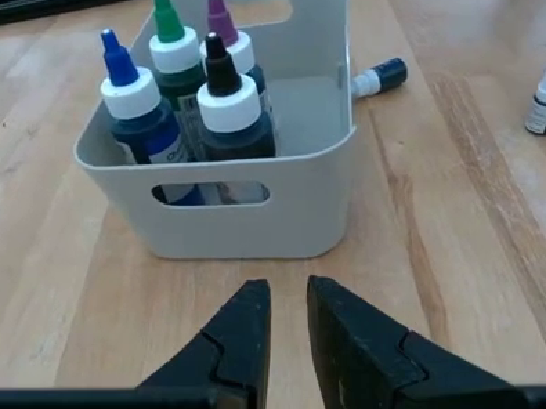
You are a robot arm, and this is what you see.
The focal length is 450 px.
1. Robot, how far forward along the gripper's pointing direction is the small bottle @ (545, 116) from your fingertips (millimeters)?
Approximately 176 millimeters.
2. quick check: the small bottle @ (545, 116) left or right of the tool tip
For the small bottle @ (545, 116), it's right.
